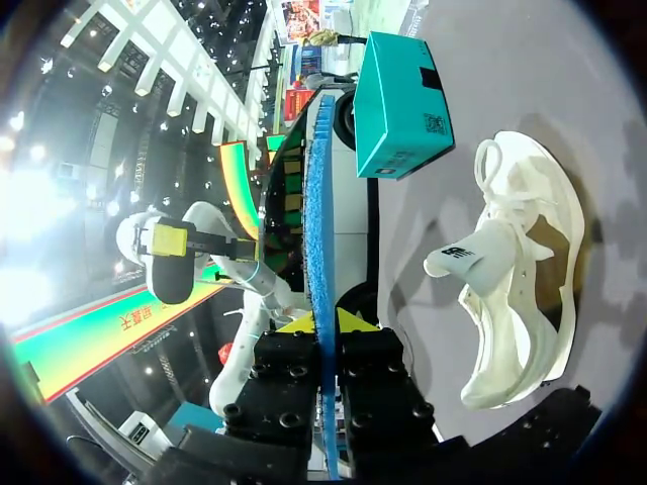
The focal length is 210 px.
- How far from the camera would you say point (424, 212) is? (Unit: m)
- 0.499 m.
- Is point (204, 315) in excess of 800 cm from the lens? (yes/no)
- No.
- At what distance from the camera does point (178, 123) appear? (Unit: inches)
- 176.0 in.
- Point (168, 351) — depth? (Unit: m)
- 3.976 m.
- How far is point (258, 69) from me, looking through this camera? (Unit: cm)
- 595.0 cm.
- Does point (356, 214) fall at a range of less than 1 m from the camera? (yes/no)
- No.
